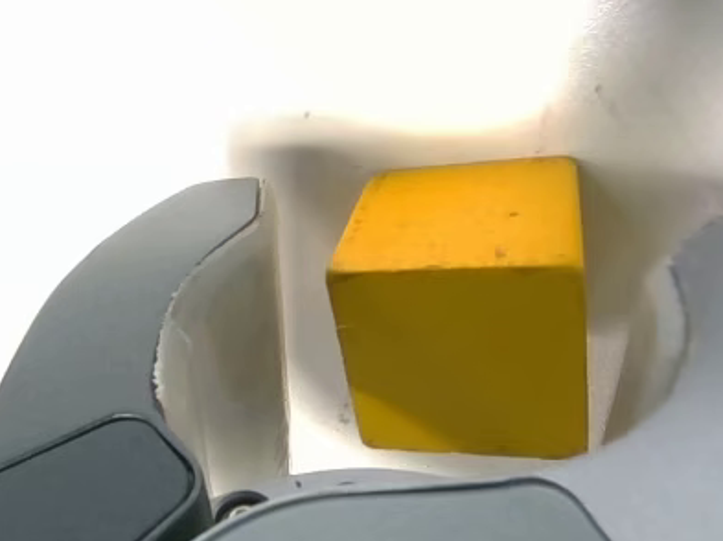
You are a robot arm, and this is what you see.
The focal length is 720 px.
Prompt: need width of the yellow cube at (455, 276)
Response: 3.9cm.

